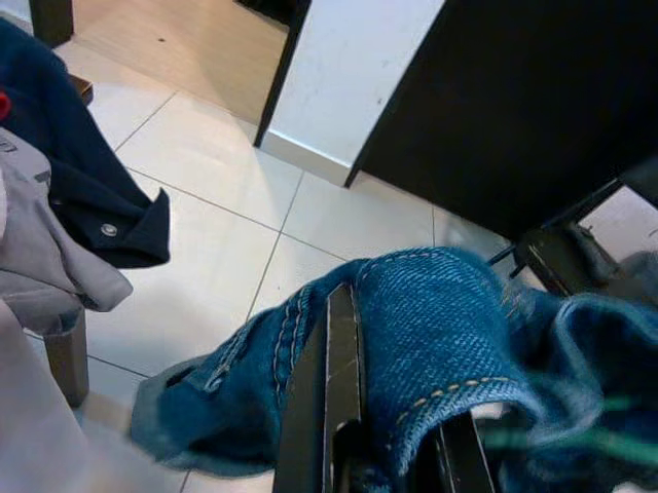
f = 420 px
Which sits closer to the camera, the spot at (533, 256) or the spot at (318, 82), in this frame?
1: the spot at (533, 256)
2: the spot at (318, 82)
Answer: 1
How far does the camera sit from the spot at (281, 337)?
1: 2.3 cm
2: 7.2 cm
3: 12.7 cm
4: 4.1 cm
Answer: 3
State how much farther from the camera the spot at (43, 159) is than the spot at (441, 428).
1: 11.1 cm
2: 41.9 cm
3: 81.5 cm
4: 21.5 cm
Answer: 4
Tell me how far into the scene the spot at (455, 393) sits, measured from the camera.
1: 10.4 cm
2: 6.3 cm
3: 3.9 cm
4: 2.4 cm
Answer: 2
